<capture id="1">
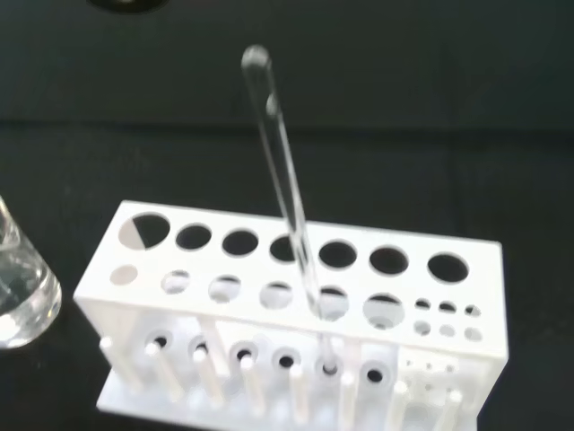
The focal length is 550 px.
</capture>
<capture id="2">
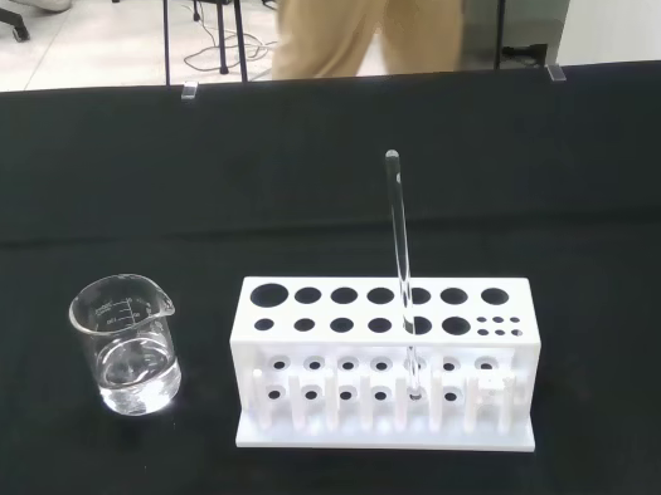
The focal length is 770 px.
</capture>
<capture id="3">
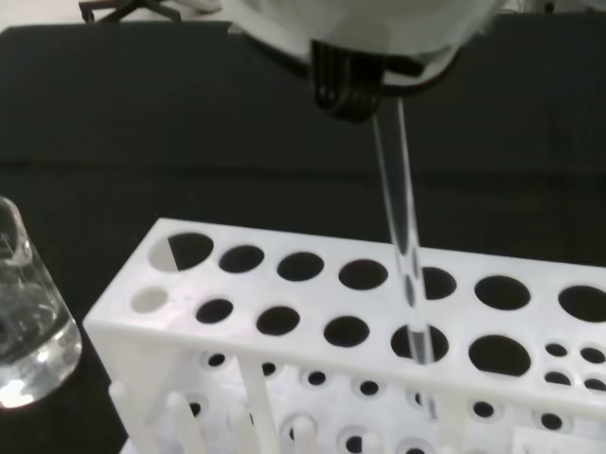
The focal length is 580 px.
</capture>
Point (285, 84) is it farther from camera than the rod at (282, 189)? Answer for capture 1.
Yes
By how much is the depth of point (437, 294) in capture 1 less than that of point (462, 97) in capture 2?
719 millimeters
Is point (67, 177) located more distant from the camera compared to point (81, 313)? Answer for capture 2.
Yes
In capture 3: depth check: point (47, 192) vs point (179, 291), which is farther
Point (47, 192)
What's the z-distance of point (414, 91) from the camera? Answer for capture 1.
535 millimeters
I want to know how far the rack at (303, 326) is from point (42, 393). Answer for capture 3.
181 millimeters
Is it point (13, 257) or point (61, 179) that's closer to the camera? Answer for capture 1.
Point (13, 257)
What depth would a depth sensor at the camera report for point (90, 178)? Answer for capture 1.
486 millimeters
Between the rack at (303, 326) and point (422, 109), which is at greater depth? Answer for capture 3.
Point (422, 109)
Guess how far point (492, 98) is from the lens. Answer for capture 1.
520 millimeters
